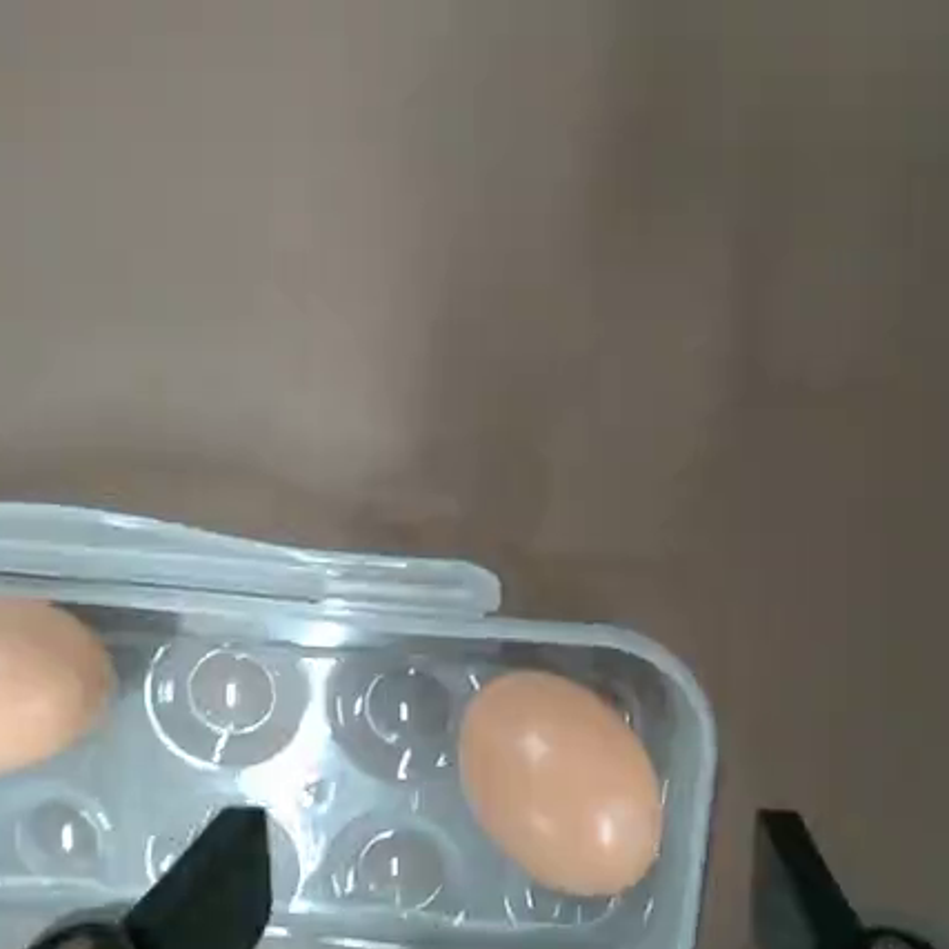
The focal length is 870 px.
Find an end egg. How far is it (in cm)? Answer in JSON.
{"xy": [558, 781], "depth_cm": 19.3}
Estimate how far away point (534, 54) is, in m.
0.20
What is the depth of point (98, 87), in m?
0.21
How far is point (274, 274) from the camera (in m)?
0.21
